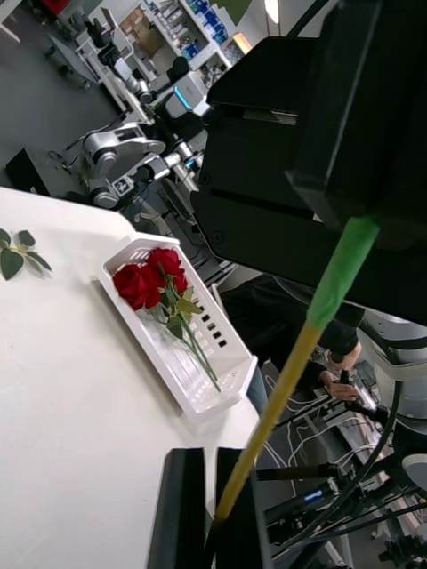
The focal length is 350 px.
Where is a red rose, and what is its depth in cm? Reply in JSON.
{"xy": [169, 261], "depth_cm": 75.8}
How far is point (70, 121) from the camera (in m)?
3.605
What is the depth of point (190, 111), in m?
1.988
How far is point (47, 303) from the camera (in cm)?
51.9
